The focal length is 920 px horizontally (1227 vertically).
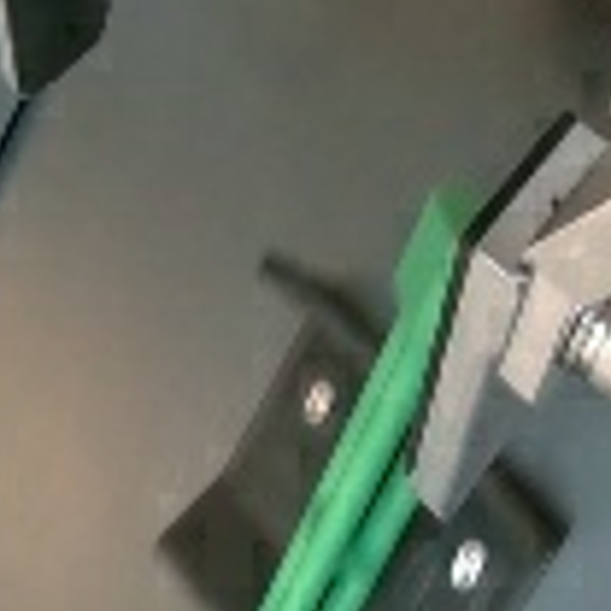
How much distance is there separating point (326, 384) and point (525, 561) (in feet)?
0.30

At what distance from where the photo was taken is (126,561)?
1.356 feet

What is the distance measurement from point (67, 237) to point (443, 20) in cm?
18.7

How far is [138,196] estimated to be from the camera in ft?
1.39

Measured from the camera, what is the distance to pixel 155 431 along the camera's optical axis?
0.41 metres

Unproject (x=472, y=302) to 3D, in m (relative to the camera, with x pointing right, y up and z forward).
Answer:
(0.020, 0.000, 0.116)

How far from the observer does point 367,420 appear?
0.31m

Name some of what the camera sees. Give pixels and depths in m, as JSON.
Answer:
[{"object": "peg", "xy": [343, 502], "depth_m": 0.301}]

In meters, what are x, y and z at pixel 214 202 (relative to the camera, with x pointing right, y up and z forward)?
(-0.041, 0.034, 0.412)

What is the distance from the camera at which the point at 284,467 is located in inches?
15.12

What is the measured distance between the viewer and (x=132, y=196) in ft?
1.40

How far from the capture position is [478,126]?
14.81 inches

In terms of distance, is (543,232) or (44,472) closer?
(543,232)

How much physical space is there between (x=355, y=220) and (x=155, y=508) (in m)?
0.13

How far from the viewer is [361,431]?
1.025ft

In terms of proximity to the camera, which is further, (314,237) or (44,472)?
(44,472)

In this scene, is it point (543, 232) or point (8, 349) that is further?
point (8, 349)

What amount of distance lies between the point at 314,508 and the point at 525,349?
0.723 feet
